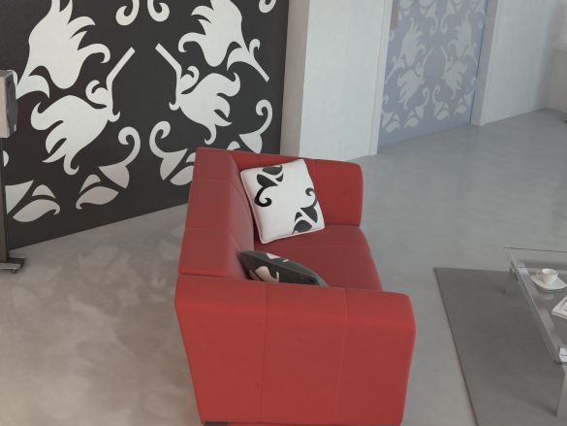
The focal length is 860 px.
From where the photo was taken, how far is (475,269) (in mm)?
5172

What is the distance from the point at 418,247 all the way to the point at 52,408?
259cm

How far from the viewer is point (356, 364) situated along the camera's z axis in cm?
335

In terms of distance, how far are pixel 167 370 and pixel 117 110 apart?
188 cm

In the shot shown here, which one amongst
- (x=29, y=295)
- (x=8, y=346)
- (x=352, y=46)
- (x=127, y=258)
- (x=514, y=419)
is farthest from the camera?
(x=352, y=46)

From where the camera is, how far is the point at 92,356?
13.3ft

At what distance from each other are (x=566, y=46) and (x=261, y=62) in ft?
12.9

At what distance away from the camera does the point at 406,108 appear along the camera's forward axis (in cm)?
732

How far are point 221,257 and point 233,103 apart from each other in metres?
2.56

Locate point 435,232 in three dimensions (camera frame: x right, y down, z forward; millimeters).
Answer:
(997, 126, 5645)

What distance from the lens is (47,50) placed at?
188 inches

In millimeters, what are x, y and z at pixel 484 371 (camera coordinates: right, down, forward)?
(957, 753, 4129)

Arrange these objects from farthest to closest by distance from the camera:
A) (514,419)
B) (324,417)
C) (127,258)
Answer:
(127,258) → (514,419) → (324,417)

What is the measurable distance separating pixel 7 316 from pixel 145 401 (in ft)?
3.37

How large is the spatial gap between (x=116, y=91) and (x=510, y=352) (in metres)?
2.71

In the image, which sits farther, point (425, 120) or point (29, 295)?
point (425, 120)

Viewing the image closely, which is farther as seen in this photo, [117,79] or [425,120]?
[425,120]

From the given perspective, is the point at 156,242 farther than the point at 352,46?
No

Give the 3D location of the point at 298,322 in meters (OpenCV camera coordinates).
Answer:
(0.05, 0.41, 3.23)

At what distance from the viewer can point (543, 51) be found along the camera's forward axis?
27.4ft

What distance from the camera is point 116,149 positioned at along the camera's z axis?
5.31 metres

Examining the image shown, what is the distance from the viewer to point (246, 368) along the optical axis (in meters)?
3.34

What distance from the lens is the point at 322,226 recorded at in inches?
181
